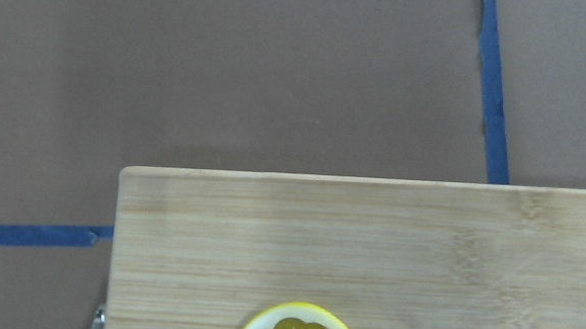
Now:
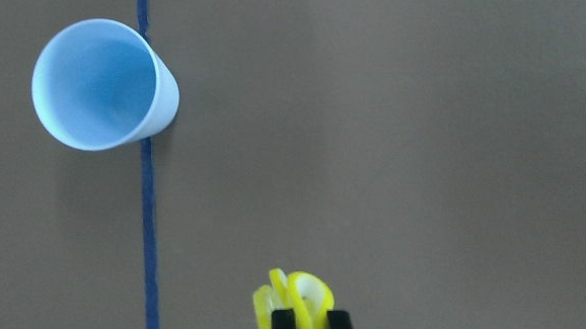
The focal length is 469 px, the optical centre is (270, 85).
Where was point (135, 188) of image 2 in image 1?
out of view
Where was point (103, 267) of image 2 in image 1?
out of view
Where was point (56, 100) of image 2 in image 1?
out of view
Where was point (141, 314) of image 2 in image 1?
out of view
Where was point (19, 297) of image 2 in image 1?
out of view
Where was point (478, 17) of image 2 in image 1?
out of view
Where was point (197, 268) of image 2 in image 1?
out of view
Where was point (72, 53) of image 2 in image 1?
out of view
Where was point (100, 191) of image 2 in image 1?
out of view
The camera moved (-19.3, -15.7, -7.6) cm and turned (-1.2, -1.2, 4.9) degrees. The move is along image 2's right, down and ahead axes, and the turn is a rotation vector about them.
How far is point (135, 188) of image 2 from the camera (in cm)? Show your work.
Match in image 1: out of view, so can't triangulate
Estimated depth: about 34.7 cm
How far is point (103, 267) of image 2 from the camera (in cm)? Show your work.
Match in image 1: out of view, so can't triangulate
Estimated depth: about 34.0 cm
